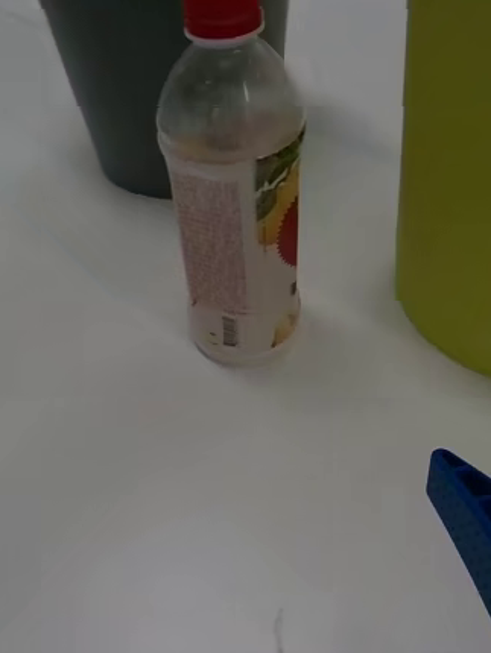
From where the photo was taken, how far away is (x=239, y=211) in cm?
27.1

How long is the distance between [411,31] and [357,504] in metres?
0.217

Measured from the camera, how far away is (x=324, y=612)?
26.0cm

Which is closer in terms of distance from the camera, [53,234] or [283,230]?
[283,230]

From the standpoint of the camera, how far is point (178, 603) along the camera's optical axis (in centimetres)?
26.1

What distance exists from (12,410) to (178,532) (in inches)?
4.79

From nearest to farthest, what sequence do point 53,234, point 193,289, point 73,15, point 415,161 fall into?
point 415,161 < point 193,289 < point 73,15 < point 53,234

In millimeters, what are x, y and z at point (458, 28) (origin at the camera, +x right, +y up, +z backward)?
(79, 112, -223)

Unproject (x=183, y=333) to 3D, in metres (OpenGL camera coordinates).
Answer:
(-0.039, -0.004, -0.375)

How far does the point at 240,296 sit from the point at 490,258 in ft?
0.396

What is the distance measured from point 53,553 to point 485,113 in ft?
0.874

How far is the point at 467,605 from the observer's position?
26.3cm

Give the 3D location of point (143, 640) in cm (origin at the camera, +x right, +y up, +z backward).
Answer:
(-4.3, -13.1, -25.1)

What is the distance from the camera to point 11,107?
587 millimetres

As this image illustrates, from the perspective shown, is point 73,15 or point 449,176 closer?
point 449,176

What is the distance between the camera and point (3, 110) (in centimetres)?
58.3

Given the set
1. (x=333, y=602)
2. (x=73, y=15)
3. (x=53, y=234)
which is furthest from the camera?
(x=53, y=234)

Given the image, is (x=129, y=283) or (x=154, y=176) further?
(x=154, y=176)

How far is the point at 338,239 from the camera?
431 mm

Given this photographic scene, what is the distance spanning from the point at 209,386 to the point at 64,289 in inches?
5.21

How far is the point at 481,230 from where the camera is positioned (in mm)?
277

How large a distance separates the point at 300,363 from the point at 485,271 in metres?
0.115

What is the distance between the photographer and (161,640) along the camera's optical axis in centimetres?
25.1
